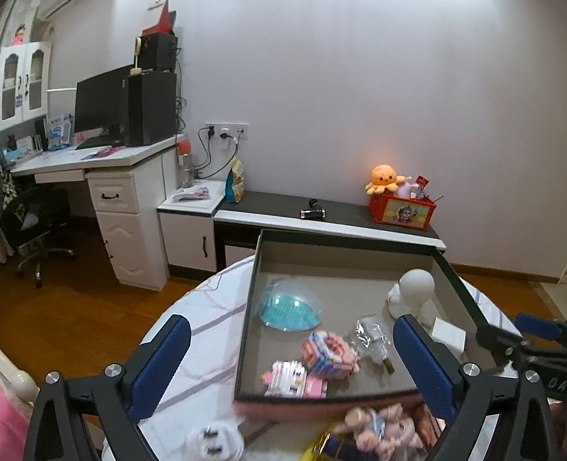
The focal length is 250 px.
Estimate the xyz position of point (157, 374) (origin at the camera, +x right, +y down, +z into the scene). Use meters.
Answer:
(-0.046, 0.051, 0.071)

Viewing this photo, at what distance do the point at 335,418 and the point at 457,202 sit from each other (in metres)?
1.669

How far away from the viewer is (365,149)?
1294mm

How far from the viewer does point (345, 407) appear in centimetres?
15.1

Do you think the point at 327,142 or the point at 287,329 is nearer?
the point at 287,329

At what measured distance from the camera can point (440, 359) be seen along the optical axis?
67mm

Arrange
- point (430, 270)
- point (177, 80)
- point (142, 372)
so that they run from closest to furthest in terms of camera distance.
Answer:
point (142, 372)
point (430, 270)
point (177, 80)

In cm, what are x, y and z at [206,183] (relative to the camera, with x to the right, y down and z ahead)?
(-43.8, -26.9, 136.8)

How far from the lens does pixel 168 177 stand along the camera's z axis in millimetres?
1205

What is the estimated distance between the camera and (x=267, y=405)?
15.0 cm

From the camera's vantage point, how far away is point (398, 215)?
4.000ft

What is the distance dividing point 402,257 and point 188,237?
107.0 centimetres

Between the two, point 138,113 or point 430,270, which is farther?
point 138,113

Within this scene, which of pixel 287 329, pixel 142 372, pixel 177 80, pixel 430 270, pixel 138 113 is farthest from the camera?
pixel 177 80

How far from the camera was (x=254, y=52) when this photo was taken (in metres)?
1.081

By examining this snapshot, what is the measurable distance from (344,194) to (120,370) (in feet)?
4.763

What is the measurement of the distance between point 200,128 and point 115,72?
67.7 centimetres

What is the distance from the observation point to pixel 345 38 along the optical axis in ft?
3.289

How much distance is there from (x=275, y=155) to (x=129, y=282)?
3.605ft

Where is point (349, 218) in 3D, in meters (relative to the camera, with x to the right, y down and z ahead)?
(0.337, -0.063, 1.260)

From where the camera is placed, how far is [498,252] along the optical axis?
148.4 centimetres

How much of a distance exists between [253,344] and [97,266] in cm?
160.6

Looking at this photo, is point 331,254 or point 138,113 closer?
point 331,254
